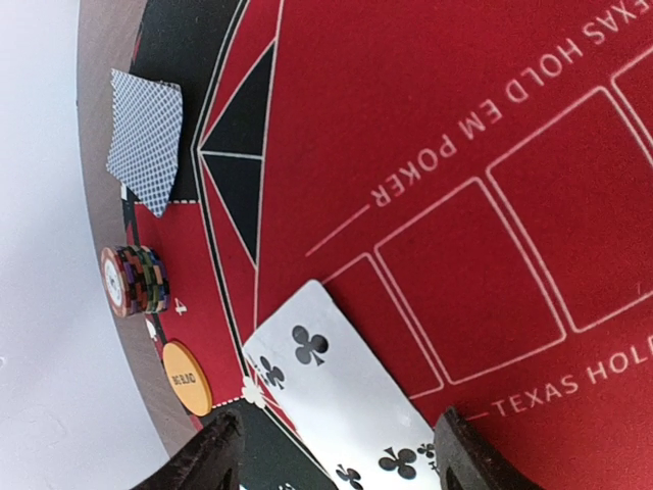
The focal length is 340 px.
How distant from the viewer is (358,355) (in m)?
0.105

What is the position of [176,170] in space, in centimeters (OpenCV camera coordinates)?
(-7.4, -3.9, 14.4)

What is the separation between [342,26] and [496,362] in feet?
0.338

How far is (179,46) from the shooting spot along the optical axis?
0.133m

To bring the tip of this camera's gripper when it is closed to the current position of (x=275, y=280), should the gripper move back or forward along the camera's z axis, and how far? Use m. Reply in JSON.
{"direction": "forward", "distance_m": 0.027}

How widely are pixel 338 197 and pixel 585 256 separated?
68 millimetres

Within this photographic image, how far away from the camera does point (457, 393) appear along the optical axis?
3.47 inches

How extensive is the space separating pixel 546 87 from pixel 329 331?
93mm

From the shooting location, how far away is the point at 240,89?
113 millimetres

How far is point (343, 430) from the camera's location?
0.116 meters

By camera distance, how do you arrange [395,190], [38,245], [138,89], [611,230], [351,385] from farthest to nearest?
[38,245]
[138,89]
[351,385]
[395,190]
[611,230]

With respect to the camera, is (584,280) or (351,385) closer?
(584,280)

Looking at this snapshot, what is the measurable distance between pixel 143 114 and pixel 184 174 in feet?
0.160

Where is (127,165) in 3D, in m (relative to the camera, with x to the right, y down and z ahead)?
(-0.120, -0.051, 0.168)

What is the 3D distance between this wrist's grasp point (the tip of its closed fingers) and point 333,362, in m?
0.024

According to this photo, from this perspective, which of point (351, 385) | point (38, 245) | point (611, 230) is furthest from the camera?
point (38, 245)

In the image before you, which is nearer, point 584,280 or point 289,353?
point 584,280

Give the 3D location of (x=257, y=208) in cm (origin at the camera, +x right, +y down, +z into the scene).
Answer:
(-2.8, -1.6, 11.9)

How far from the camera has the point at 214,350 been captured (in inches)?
6.22

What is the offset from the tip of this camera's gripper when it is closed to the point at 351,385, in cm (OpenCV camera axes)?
(0.4, -0.9, 1.6)

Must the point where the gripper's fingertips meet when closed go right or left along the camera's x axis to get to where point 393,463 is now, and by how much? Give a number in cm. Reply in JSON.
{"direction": "right", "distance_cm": 1.9}

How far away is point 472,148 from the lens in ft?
0.242

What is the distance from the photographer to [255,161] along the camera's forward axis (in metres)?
0.115

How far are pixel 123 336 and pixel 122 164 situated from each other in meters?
0.168

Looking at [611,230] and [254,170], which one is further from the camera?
[254,170]

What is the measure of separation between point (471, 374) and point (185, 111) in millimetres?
152

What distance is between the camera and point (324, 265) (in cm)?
10.6
